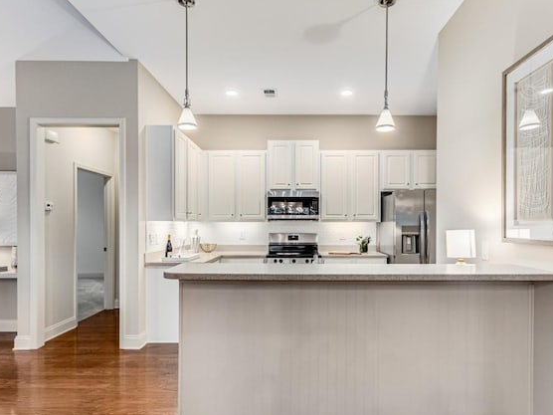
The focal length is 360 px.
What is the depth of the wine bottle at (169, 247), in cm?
424.8
